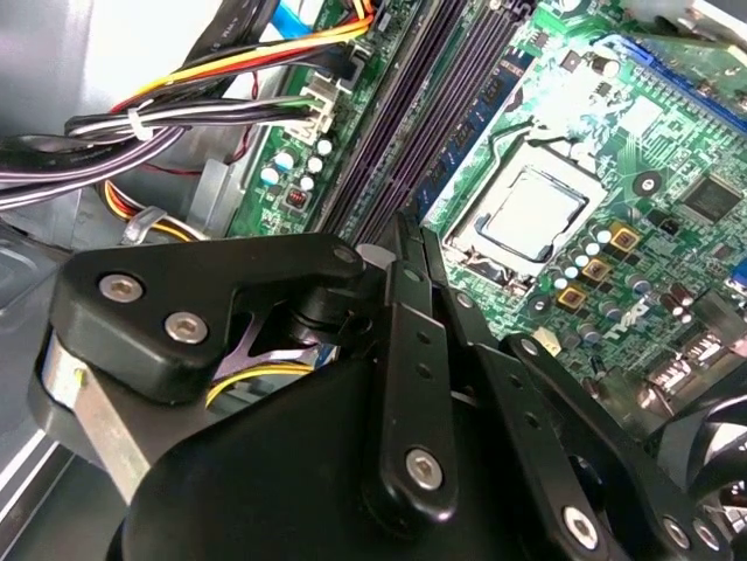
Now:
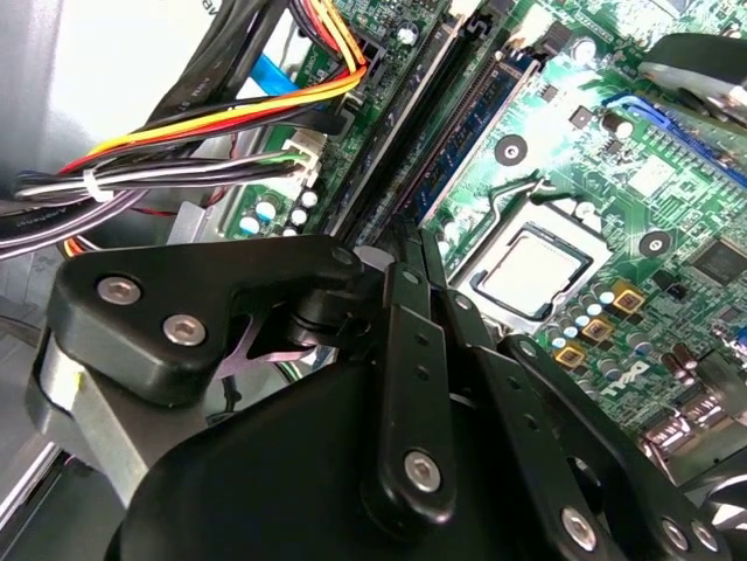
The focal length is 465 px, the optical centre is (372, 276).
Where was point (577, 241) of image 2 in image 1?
[573, 182]
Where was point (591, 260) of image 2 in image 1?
[587, 200]
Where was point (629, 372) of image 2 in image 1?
[630, 313]
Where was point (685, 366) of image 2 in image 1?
[682, 303]
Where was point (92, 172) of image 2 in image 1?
[136, 111]
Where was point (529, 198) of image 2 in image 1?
[526, 141]
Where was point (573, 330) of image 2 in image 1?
[574, 270]
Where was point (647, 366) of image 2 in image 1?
[646, 308]
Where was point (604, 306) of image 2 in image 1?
[602, 247]
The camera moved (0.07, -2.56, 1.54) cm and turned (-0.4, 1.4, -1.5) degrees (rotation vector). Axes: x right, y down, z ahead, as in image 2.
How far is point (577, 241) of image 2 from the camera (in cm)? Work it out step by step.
Match in image 1: (573, 182)
Lens distortion: small
Corrected for the turn = (573, 182) rotated by (0.4, -1.4, 1.5) degrees = (562, 185)
Parallax in y = 185 - 241 = -56 px
Pixels from centre = 185 - 276 = -91 px
Depth = (focal length × move down - pixels from centre × move ahead) / parallax = (465 × (-2.56) - (-91) × 1.54) / (-56) = (-1190.4 - (-140.14)) / (-56) = -1050.26 / (-56) = 18.8 cm
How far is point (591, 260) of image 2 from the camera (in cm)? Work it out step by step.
Match in image 1: (587, 200)
Lens distortion: small
Corrected for the turn = (587, 200) rotated by (0.4, -1.4, 1.5) degrees = (576, 203)
Parallax in y = 203 - 260 = -57 px
Pixels from centre = 203 - 276 = -73 px
Depth = (focal length × move down - pixels from centre × move ahead) / parallax = (465 × (-2.56) - (-73) × 1.54) / (-57) = (-1190.4 - (-112.42)) / (-57) = -1077.98 / (-57) = 18.9 cm
